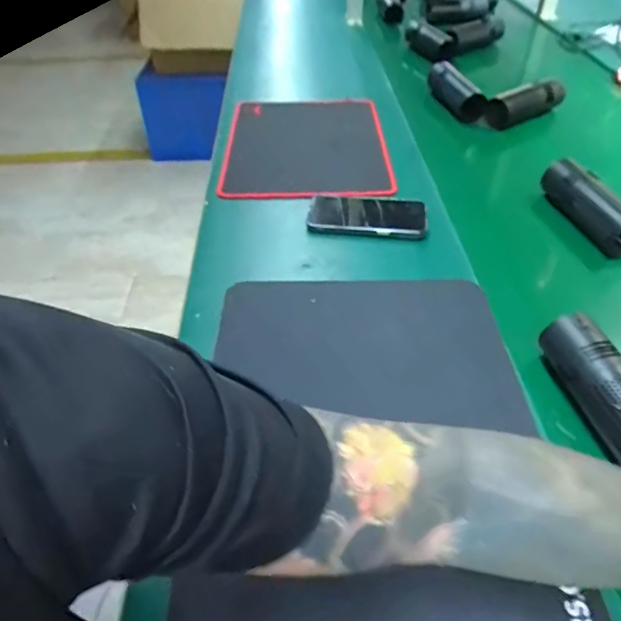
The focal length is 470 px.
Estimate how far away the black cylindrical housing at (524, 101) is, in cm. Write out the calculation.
Opposite edges: (483, 118), (564, 87)
True size: about 17.4 cm
Apparent size = sqrt((564 - 483)^2 + (118 - 87)^2) = 87 px
Depth = focal length * true size / apparent size = 470 * 17.4 / 87 = 94.0 cm
